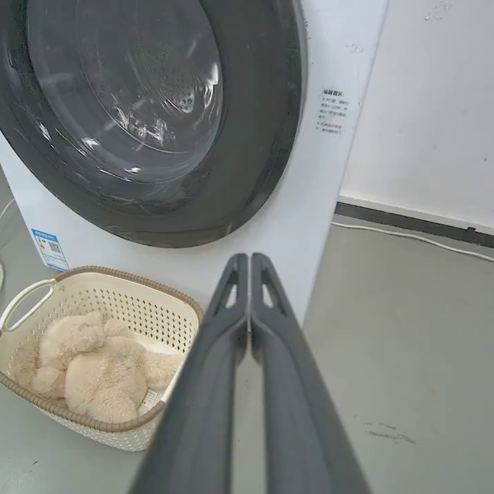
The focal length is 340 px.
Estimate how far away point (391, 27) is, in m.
0.745
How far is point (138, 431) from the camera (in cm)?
43.3
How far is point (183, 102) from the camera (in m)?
0.464
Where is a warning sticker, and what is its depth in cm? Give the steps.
Location: (333, 101)
Edge pixels: (330, 133), (336, 90)
Span in pixels = √((336 − 330)² + (133 − 90)²) = 43 px
Physical span ≈ 4.6 cm
Distance = focal length × physical span ÷ span in pixels = 340 × 4.6 ÷ 43 = 36.4 cm
